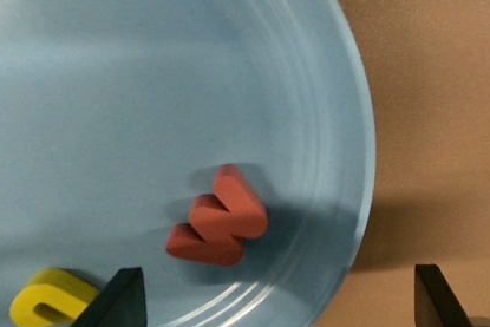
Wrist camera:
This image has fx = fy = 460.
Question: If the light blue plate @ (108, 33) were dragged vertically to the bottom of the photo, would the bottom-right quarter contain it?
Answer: No.

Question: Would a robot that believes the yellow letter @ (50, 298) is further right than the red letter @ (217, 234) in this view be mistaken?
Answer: Yes.

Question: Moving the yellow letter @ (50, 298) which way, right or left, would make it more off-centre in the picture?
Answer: Left.

